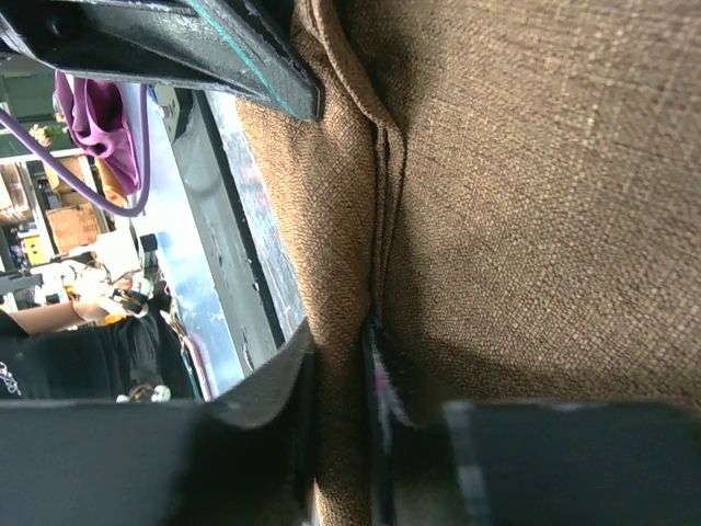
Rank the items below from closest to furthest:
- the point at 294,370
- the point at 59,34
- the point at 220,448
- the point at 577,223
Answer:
the point at 220,448
the point at 577,223
the point at 294,370
the point at 59,34

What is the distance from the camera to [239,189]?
0.833 ft

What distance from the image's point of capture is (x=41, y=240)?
3203 mm

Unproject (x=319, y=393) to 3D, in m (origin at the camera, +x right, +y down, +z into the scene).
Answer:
(-0.008, 0.034, 0.114)

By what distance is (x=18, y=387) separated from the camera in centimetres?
80.3

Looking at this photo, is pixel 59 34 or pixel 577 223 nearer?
pixel 577 223

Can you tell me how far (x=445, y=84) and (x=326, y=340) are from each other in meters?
0.069

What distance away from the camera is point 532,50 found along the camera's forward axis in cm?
7.6

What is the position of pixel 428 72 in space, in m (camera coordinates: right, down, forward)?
(0.019, -0.044, 0.098)

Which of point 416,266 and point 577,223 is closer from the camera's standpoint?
point 577,223

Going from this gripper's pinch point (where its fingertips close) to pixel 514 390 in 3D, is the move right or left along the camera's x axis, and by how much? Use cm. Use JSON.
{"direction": "right", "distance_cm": 4.0}

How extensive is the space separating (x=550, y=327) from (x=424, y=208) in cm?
4.1

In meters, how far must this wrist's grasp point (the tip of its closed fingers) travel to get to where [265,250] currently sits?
0.109

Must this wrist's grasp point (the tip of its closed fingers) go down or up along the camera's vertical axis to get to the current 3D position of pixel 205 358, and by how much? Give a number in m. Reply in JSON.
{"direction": "down", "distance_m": 0.110}

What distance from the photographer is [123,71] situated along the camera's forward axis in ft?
0.394

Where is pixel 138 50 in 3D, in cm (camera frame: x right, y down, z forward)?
(-5.9, -6.0, 12.0)

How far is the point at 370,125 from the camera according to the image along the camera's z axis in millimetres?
113

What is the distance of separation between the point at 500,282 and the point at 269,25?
0.079 metres

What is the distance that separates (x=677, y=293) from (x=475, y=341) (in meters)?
0.046

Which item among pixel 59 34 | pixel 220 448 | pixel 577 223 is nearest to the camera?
pixel 220 448

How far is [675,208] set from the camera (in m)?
0.063

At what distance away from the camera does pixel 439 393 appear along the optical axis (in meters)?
0.082

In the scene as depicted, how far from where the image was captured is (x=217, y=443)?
49mm

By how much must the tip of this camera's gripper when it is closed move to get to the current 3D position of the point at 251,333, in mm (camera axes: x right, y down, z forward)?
(-70, 31, 170)

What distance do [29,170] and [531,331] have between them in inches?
163.36

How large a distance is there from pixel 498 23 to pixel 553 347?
2.54 inches
